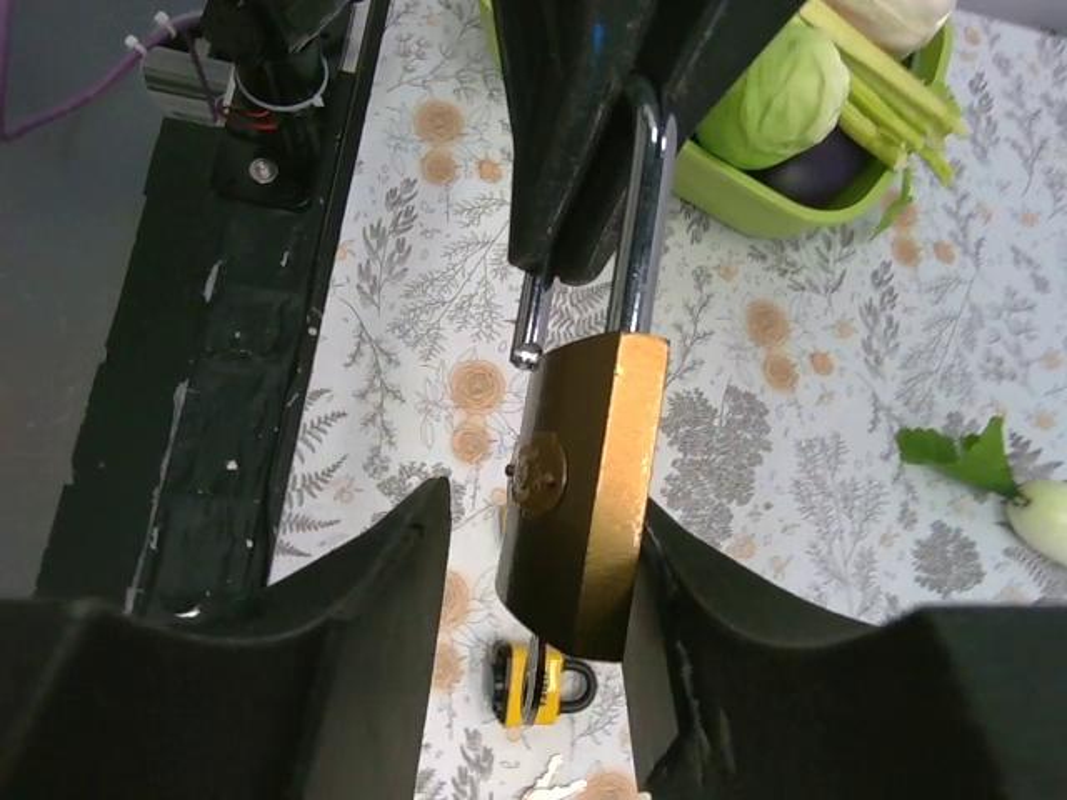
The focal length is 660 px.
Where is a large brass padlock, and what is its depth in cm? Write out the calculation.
Location: (579, 470)
Endpoints: (553, 643), (602, 334)
Size in pixels = sqrt((602 - 553)^2 + (643 - 334)^2) = 313 px
Physical size ≈ 5.0 cm
Depth = focal length * physical size / size in pixels = 660 * 5.0 / 313 = 10.5 cm
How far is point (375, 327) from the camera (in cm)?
46.3
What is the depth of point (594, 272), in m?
0.15
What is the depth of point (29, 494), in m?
0.40
